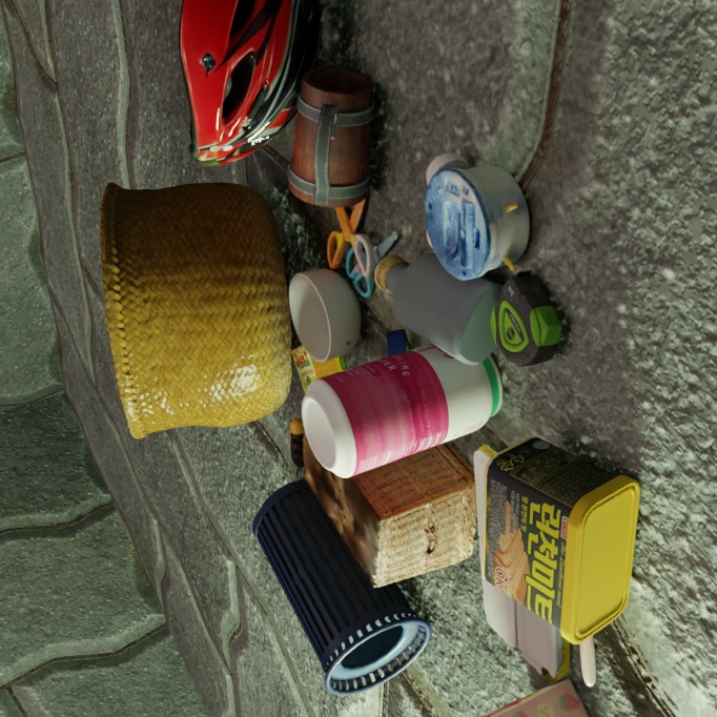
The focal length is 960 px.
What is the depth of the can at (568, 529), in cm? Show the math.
Endpoints: (560, 447), (562, 637)
Actual size ~ 15.0 cm
Size in pixels = sqrt((562 - 560)**2 + (637 - 447)**2) = 190 px
Distance from the camera = focal length * actual size / size in pixels = 960 * 15.0 / 190 = 75.8 cm
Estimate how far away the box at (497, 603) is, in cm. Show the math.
Endpoints: (474, 453), (559, 679)
Actual size ~ 22.6 cm
Size in pixels = sqrt((559 - 474)**2 + (679 - 453)**2) = 241 px
Distance from the camera = focal length * actual size / size in pixels = 960 * 22.6 / 241 = 90.0 cm
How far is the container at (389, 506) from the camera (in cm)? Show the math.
Endpoints: (303, 477), (473, 477)
Actual size ~ 17.7 cm
Size in pixels = 473 - 303 = 170 px
Distance from the camera = focal length * actual size / size in pixels = 960 * 17.7 / 170 = 100.0 cm
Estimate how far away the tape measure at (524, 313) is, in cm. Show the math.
Endpoints: (528, 271), (528, 366)
Actual size ~ 7.5 cm
Size in pixels = 366 - 271 = 95 px
Distance from the camera = focal length * actual size / size in pixels = 960 * 7.5 / 95 = 75.8 cm
